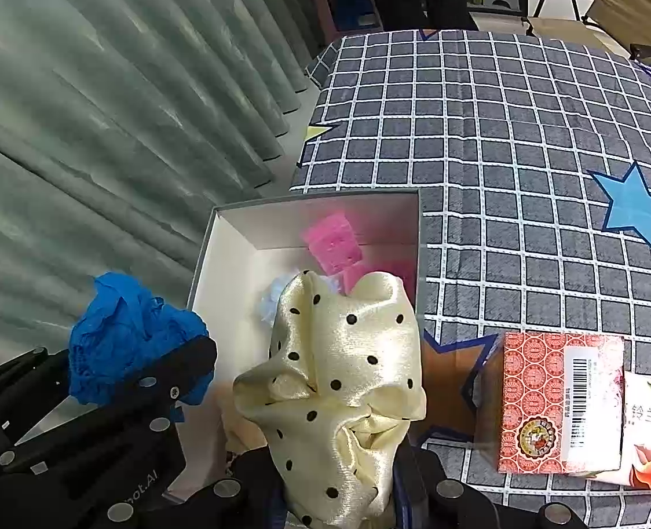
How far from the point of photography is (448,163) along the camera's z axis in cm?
39.6

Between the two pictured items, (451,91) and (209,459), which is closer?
(209,459)

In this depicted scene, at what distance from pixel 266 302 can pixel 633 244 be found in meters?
0.413

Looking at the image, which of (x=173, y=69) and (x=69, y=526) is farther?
(x=173, y=69)

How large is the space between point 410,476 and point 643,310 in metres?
0.358

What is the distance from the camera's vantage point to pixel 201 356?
150 millimetres

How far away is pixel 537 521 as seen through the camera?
5.3cm

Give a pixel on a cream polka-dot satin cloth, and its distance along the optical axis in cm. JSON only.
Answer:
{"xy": [343, 379], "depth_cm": 8.6}

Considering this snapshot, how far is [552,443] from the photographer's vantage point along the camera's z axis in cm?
13.8

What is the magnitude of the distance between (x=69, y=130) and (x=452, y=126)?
2.251 ft

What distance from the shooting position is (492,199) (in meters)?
0.364

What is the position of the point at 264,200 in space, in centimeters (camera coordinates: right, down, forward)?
(-5.7, -6.2, 33.5)

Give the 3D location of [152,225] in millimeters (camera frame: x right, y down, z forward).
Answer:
(-404, -104, 769)

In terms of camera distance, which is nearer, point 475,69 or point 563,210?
point 563,210

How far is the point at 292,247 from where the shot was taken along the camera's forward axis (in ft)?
1.351

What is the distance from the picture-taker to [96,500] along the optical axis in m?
0.062

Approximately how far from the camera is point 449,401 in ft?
0.969

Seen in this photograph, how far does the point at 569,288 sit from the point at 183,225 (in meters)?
0.901
